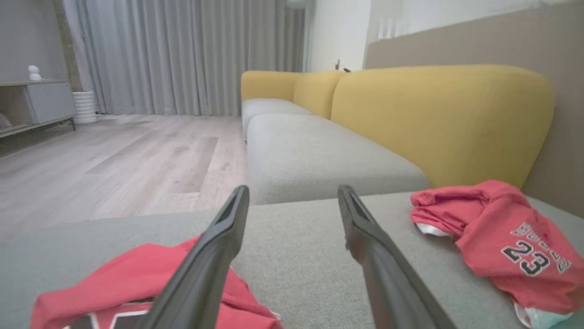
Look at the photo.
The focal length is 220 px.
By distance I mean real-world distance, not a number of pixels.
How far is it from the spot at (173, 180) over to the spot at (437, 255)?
Looks like 1.336 m.
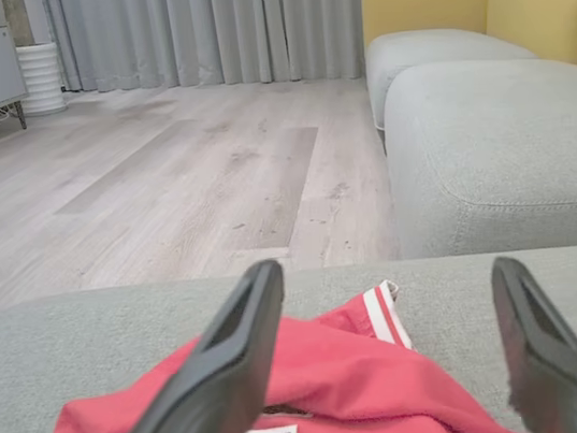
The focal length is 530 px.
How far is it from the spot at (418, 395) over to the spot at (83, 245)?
Looks like 1.359 m.
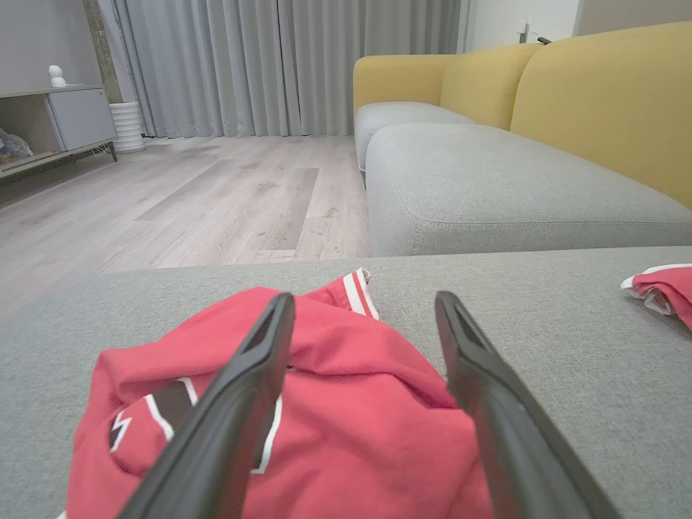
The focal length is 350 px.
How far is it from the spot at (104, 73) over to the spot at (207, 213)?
Looks like 1.935 m.
